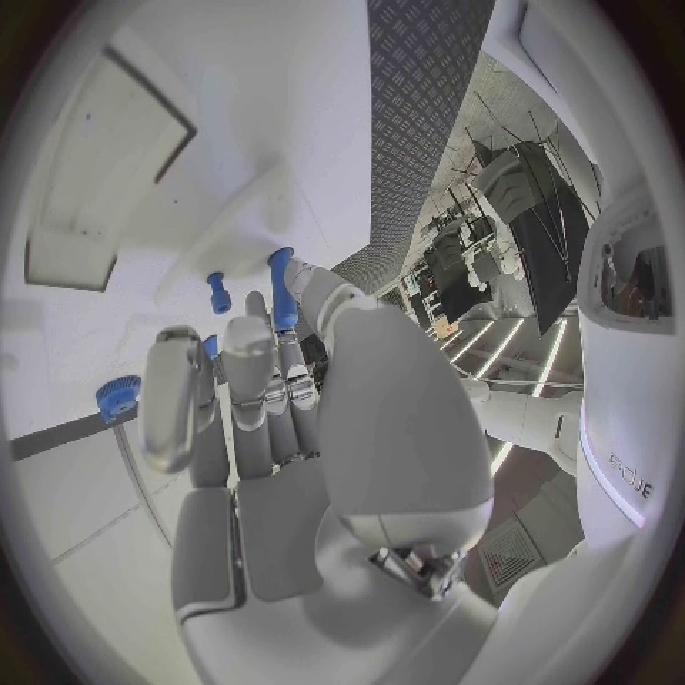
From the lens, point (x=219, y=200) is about 0.072 metres away.
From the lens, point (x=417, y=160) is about 0.119 metres away.
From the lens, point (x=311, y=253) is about 0.171 metres away.
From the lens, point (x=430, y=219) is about 1.813 metres away.
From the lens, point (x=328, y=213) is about 0.134 metres away.
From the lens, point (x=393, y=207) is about 0.177 metres away.
